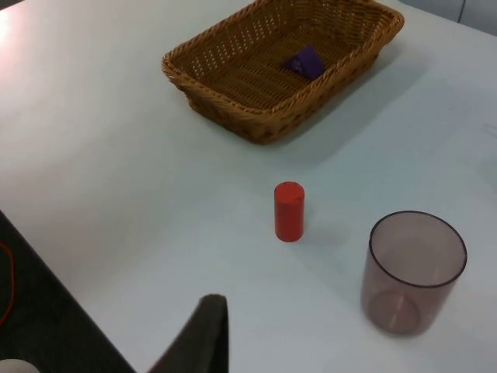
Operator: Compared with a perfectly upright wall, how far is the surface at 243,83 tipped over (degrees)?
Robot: About 90 degrees
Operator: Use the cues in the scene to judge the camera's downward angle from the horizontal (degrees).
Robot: About 47 degrees
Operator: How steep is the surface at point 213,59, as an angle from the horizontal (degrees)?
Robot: About 75 degrees
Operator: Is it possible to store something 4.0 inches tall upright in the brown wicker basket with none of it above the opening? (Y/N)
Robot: N
